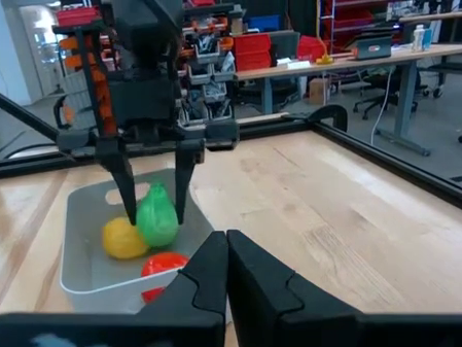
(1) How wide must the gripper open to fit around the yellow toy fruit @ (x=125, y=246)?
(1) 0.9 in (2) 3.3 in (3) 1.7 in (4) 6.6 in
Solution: 3
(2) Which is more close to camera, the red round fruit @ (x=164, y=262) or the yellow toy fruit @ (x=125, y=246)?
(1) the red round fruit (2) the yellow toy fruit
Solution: 1
